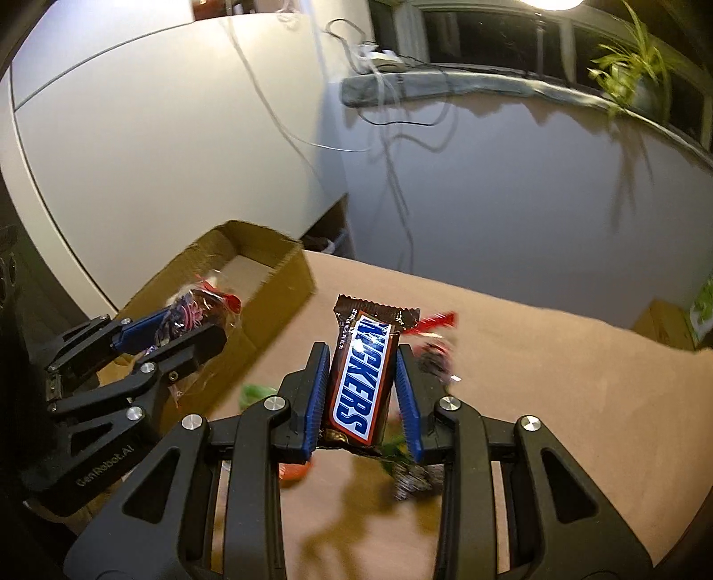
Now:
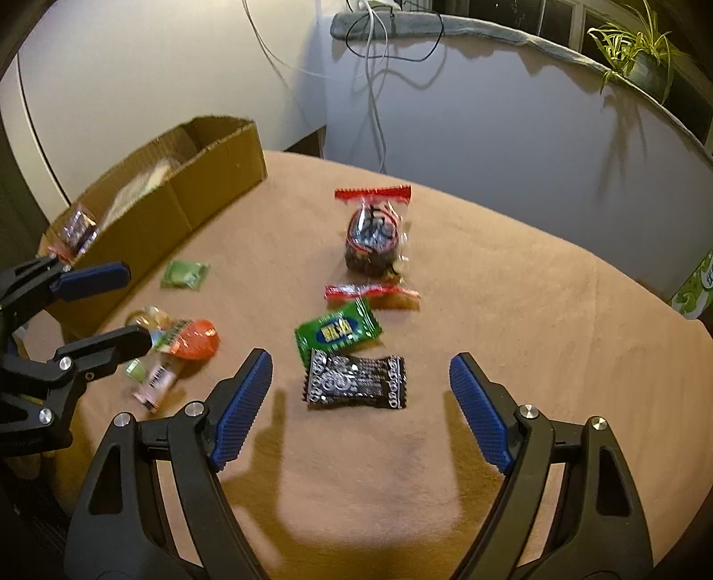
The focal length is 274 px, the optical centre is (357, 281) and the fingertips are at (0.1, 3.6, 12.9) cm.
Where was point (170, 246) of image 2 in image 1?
[242, 365]
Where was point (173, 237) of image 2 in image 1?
[242, 361]
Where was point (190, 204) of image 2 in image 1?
[255, 331]
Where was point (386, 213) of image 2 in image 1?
[438, 347]
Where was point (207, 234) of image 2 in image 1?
[273, 356]
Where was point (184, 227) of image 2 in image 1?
[250, 349]
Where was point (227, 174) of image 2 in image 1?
[281, 298]
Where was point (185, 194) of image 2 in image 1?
[250, 324]
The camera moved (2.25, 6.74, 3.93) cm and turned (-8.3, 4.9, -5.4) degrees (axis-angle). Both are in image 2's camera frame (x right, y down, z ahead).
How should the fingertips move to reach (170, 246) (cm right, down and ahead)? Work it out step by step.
Same point in image 1: (242, 365)
Lens distortion: too large to triangulate
Estimated depth ≈ 19.5 cm
Right of the camera ≈ -16.1 cm
Down from the camera ≈ -3.0 cm
From the fingertips = (right, down, depth) − fingertips = (-16.1, -3.0, 19.5) − (0.1, 3.6, 12.9) = (-16.2, -6.6, 6.6) cm
Between the fingers? no
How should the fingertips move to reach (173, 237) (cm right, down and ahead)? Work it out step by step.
Same point in image 1: (242, 361)
Lens distortion: too large to triangulate
Estimated depth ≈ 19.3 cm
Right of the camera ≈ -15.8 cm
Down from the camera ≈ -3.7 cm
From the fingertips = (right, down, depth) − fingertips = (-15.8, -3.7, 19.3) − (0.1, 3.6, 12.9) = (-15.9, -7.3, 6.4) cm
Between the fingers? no
